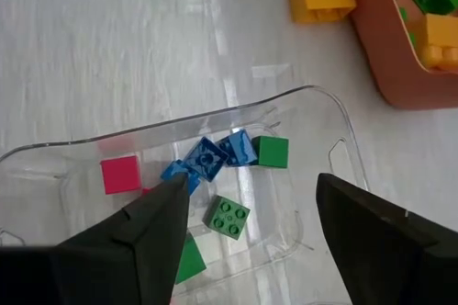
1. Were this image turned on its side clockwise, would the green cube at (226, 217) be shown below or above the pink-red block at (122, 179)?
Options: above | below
below
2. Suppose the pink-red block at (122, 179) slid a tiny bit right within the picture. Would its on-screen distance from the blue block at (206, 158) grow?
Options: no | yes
no
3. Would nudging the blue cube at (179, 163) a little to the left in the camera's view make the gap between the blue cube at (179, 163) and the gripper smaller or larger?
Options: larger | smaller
larger
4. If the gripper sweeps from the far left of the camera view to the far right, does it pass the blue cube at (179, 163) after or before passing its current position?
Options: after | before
before
